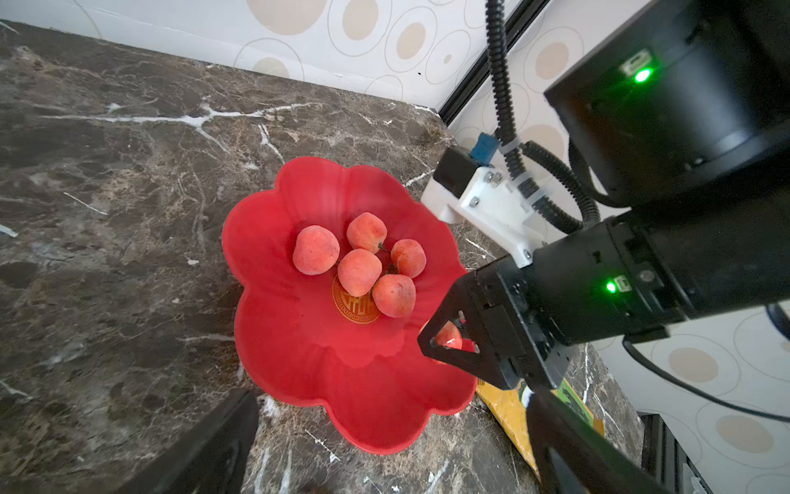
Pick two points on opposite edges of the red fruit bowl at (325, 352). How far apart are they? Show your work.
Actual size ≈ 23.8 cm
Edge pixels: (332, 162), (369, 451)
Size in the image = √((369 − 332)² + (451 − 162)²) = 291 px
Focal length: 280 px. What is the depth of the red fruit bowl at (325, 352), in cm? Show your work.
Depth = focal length × actual size ÷ size in the image = 280 × 23.8 ÷ 291 = 22.9 cm
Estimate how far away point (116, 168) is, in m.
0.222
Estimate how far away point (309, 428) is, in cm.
21.0
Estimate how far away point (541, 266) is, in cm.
16.2
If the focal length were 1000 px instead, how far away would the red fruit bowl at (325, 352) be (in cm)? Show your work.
Depth = focal length × actual size ÷ size in the image = 1000 × 23.8 ÷ 291 = 81.8 cm
